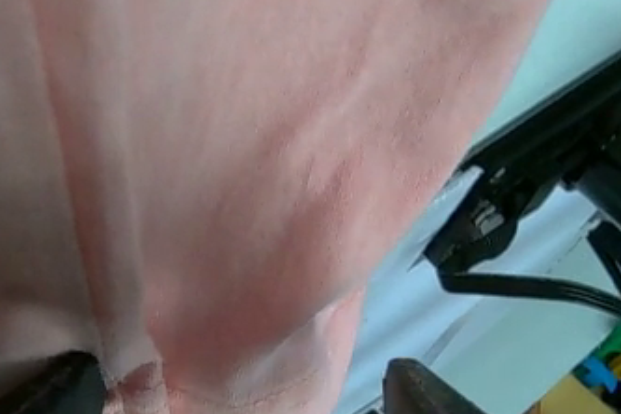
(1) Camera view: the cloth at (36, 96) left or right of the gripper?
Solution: left
